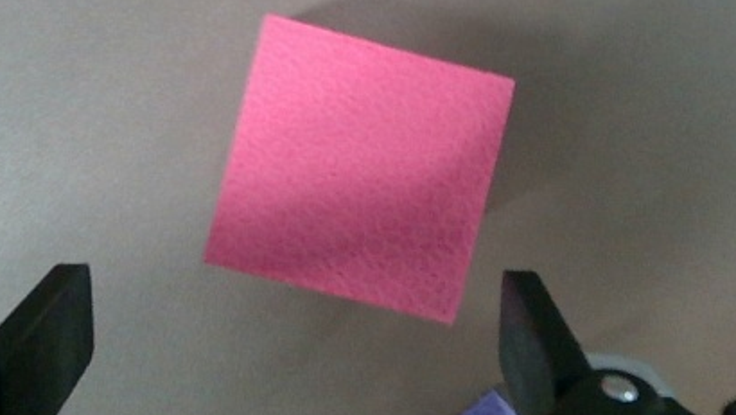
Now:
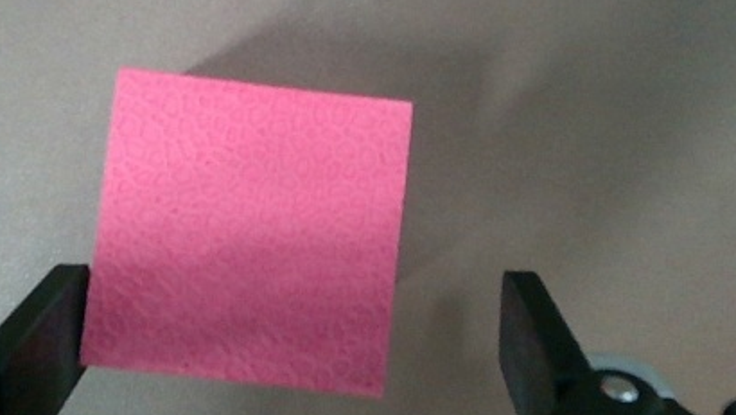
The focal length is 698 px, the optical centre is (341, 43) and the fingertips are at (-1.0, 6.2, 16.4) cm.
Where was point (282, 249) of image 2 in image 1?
[386, 189]
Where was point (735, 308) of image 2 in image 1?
out of view
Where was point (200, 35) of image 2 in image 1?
out of view
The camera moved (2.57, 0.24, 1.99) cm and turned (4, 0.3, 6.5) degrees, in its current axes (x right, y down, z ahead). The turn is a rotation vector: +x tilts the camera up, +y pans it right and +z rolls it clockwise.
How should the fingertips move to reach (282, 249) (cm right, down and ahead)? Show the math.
Match in image 1: (386, 189)
Lens distortion: small
Corrected for the turn = (386, 189) rotated by (-4, -0.3, -6.5) degrees = (402, 235)
Shift in x = 402 - 282 = 120 px
Pixels from centre = 402 - 341 = 61 px
Depth = (focal length * move right - pixels from centre * move ahead) / shift = (698 * 2.57 - 61 * 1.99) / 120 = (1793.86 - 121.39) / 120 = 1672.47 / 120 = 13.9 cm
Right of the camera = (x - centre x) * depth / focal length = (282 - 341) * 13.9 / 698 = -1.2 cm
Down from the camera = (y - centre y) * depth / focal length = (249 - 43) * 13.9 / 698 = 4.1 cm
Offset = (right, down, depth) - fingertips = (-1.2, 4.1, 13.9) - (-1.0, 6.2, 16.4) = (-0.2, -2.1, -2.5) cm
Would closing now pinch that exact spot? no
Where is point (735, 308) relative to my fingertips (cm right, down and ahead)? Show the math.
Match in image 1: out of view, so can't triangulate
Depth ≈ 19.9 cm
Right of the camera ≈ 11.4 cm
Down from the camera ≈ 7.6 cm
Offset = (right, down, depth) - fingertips = (11.4, 7.6, 19.9) - (-1.0, 6.2, 16.4) = (12.4, 1.4, 3.5) cm
Would closing now pinch that exact spot? no
